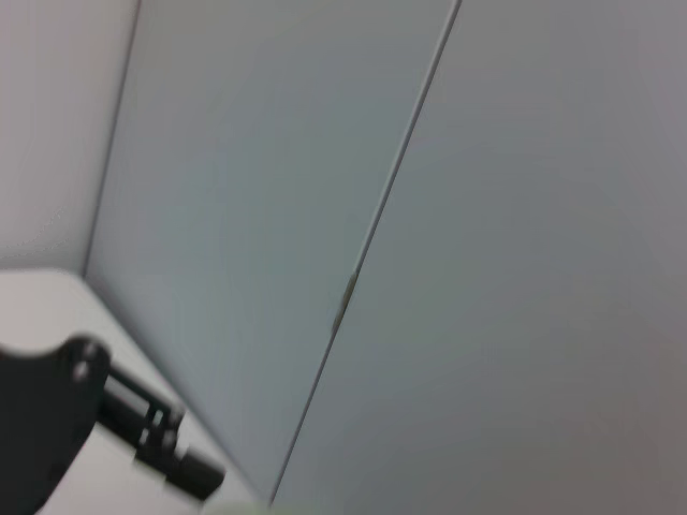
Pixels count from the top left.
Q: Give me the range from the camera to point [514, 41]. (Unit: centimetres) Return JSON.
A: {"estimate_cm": 35.1}
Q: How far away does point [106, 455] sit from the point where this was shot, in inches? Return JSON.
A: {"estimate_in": 20.2}
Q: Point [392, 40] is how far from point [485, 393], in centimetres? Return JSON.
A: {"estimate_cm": 22.5}
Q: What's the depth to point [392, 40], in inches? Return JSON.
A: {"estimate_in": 16.3}
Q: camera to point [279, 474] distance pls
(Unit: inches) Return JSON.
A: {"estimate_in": 19.9}
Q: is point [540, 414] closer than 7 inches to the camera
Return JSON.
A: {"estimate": false}
